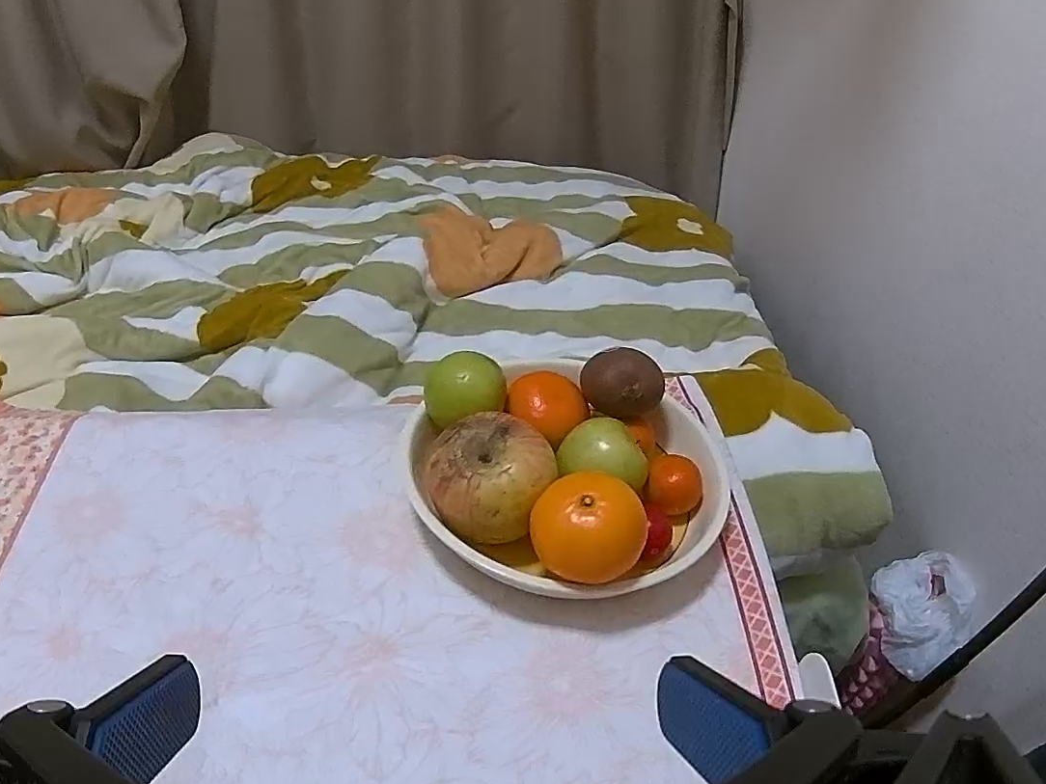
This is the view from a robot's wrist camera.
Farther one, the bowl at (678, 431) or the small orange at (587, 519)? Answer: the bowl
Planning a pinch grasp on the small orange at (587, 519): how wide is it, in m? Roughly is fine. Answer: 0.06 meters
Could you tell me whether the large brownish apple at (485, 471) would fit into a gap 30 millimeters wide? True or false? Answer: false
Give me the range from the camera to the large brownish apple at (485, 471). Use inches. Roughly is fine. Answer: 15 inches
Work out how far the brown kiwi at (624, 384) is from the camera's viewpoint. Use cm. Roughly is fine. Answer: 43 centimeters
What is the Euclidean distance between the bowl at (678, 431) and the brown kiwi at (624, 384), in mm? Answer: 63 millimeters
